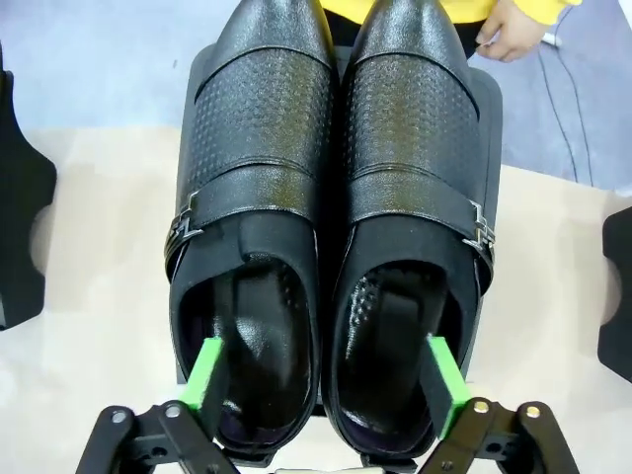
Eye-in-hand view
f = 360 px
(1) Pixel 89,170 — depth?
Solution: 32.1 centimetres
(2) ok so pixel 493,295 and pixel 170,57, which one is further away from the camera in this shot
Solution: pixel 170,57
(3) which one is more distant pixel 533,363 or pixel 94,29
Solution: pixel 94,29
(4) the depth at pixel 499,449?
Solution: 8.3 centimetres
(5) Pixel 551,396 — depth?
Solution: 28.7 centimetres
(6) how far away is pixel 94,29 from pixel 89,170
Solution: 159.8 centimetres
